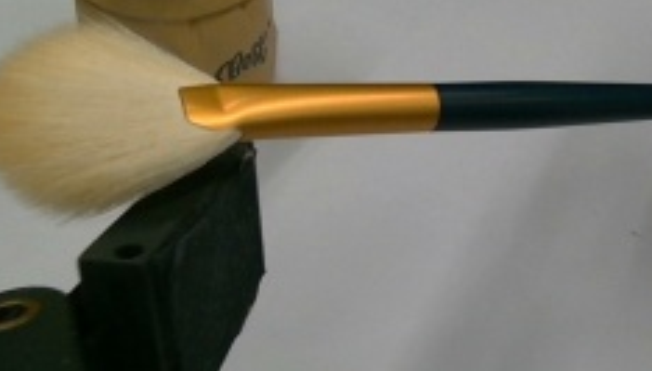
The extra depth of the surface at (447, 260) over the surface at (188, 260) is 156 millimetres.
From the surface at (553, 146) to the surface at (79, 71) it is 242 millimetres.
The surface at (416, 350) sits 203 millimetres from the camera.
